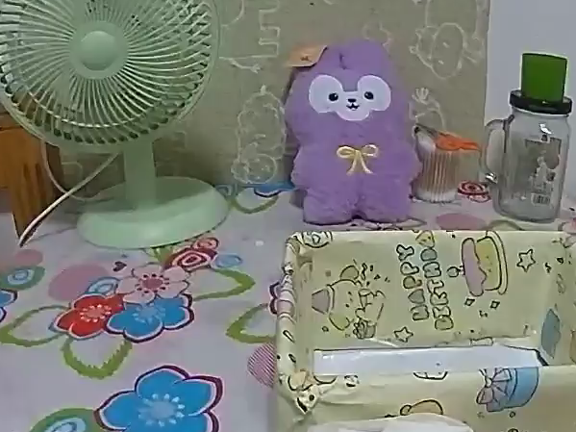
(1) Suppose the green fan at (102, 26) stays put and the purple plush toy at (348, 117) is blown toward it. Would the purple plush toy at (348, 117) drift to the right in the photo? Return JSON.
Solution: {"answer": "no"}
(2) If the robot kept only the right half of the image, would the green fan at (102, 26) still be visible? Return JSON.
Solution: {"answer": "no"}
